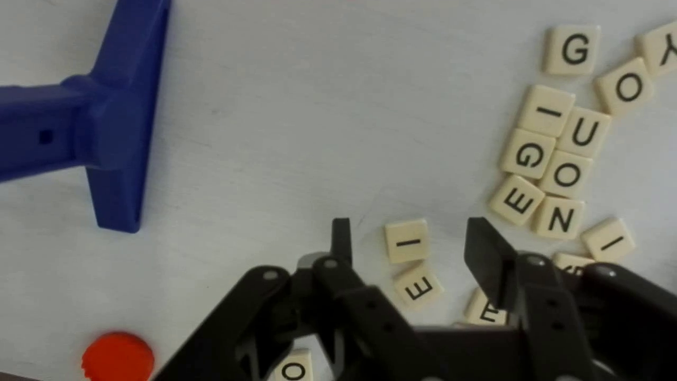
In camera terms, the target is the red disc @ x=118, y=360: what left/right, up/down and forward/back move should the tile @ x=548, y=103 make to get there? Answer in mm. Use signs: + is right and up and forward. [-195, -119, +31]
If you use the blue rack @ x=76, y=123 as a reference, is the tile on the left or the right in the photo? right
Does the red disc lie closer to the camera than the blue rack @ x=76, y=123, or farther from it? farther
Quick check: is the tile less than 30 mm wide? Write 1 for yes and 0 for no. 1
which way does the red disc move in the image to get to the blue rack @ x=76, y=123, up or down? up
